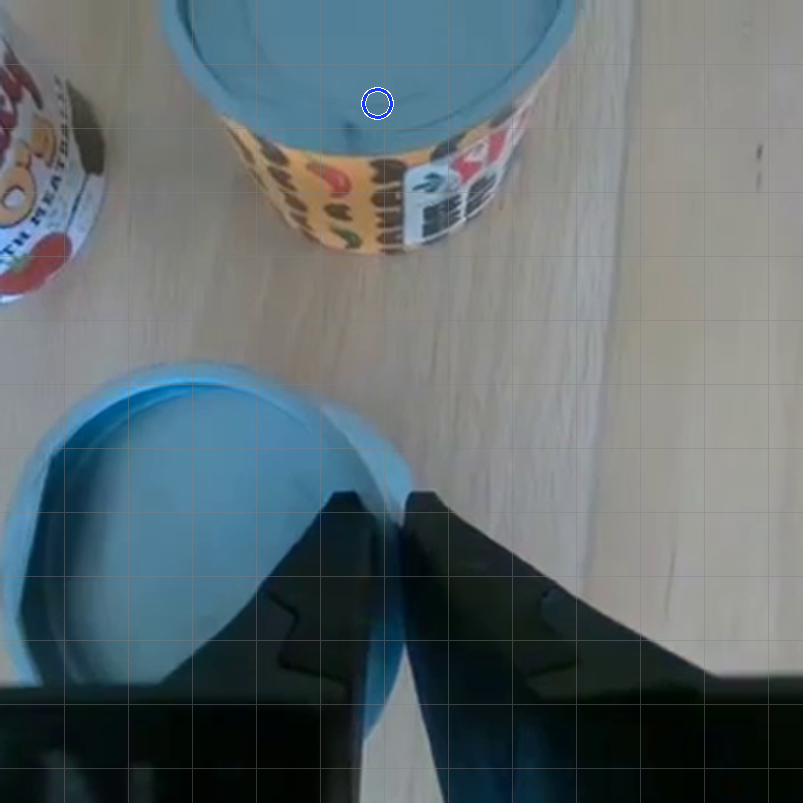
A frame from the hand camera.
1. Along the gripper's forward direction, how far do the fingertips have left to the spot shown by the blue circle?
~0.022 metres
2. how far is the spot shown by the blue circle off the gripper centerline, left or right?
left: 0.002 metres
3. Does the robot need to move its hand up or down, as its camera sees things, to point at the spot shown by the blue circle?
up
